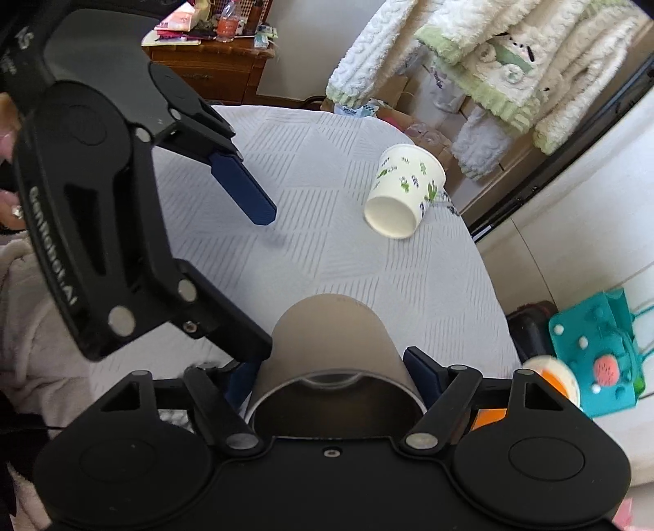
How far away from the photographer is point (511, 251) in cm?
82.6

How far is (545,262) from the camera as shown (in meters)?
0.728

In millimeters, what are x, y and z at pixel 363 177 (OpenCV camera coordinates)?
(36, -116, 315)

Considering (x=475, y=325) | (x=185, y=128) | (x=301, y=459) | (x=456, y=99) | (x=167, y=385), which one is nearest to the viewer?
(x=301, y=459)

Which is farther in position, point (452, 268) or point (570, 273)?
point (570, 273)

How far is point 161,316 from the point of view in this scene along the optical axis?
2.90 inches

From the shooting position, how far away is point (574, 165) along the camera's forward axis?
1.884 ft

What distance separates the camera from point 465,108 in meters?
0.943

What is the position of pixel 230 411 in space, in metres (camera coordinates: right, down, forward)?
(-0.025, 0.031, 0.068)

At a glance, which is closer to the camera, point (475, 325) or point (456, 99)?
point (475, 325)

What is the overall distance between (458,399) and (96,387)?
201 millimetres

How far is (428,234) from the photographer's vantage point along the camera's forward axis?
0.312 m

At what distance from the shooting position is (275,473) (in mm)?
47

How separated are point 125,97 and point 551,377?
1.139 ft

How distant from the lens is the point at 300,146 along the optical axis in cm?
30.0

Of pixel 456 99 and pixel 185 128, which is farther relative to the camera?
pixel 456 99

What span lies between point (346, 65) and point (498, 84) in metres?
0.437

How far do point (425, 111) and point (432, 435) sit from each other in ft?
4.519

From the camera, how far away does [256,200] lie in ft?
0.580

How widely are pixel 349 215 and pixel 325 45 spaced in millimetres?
1213

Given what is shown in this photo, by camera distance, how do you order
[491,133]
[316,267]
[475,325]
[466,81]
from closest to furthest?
[316,267]
[475,325]
[466,81]
[491,133]

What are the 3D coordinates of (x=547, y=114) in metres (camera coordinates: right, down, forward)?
(0.578, -0.452, 0.554)

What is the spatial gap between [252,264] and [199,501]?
0.646 feet
